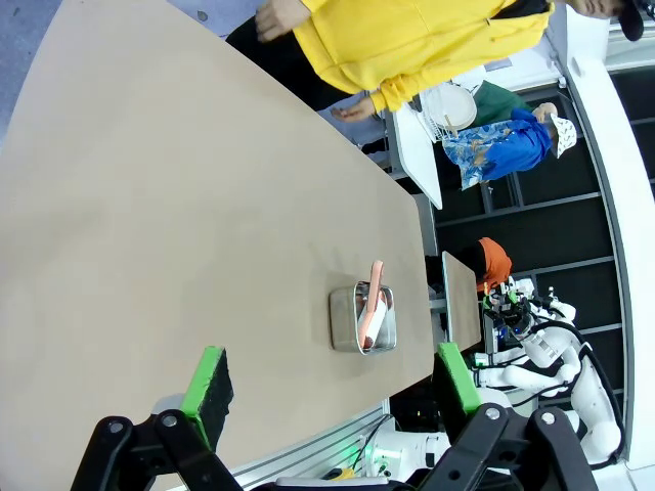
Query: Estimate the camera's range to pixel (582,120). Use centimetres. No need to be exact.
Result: I'd estimate 338cm.
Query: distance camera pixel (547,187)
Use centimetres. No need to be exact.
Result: Approximately 378cm.
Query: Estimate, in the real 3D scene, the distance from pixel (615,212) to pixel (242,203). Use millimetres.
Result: Just about 4057mm.
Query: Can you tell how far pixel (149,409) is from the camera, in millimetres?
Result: Somewhere near 310mm.
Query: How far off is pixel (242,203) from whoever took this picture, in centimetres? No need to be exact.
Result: Maybe 49cm.
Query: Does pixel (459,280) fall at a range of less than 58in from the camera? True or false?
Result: False
